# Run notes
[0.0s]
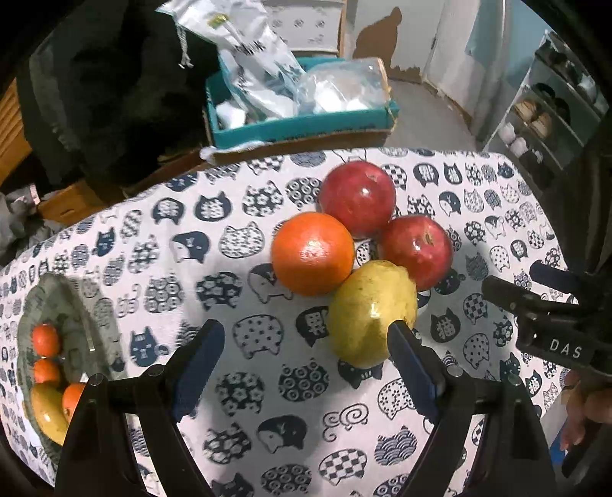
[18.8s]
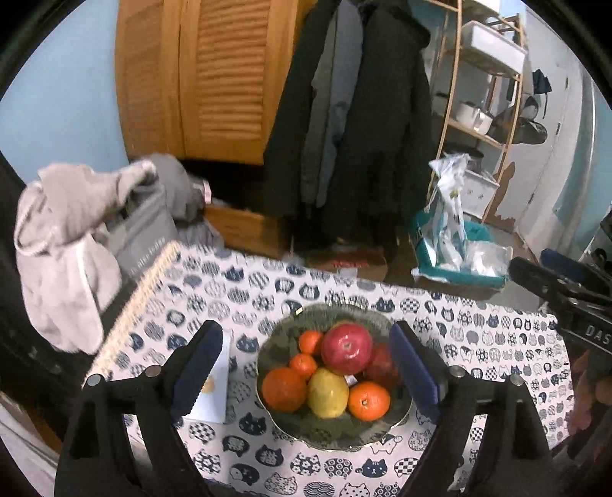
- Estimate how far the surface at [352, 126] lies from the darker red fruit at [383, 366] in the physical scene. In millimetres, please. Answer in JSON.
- {"value_mm": 491}
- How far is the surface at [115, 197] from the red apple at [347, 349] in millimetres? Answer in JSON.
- {"value_mm": 593}
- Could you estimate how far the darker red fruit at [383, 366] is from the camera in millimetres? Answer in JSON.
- {"value_mm": 286}
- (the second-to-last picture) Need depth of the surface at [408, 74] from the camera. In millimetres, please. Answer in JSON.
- {"value_mm": 1171}
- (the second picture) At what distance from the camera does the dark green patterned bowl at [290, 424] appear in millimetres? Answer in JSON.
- {"value_mm": 283}
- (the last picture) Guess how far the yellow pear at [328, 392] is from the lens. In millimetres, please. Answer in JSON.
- {"value_mm": 273}
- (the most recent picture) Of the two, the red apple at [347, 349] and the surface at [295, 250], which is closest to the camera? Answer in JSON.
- {"value": "red apple at [347, 349]"}
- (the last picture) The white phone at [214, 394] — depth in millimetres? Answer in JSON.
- {"value_mm": 295}
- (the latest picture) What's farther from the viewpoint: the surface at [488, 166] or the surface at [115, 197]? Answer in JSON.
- {"value": "surface at [488, 166]"}
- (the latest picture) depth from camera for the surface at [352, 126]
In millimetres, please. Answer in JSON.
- {"value_mm": 476}
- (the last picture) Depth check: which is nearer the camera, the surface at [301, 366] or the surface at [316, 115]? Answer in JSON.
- {"value": "surface at [301, 366]"}
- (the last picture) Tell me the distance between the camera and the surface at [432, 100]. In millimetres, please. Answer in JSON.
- {"value_mm": 729}
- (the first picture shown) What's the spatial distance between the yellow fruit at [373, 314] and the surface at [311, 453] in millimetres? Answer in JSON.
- {"value_mm": 129}
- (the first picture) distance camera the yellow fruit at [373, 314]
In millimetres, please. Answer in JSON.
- {"value_mm": 138}
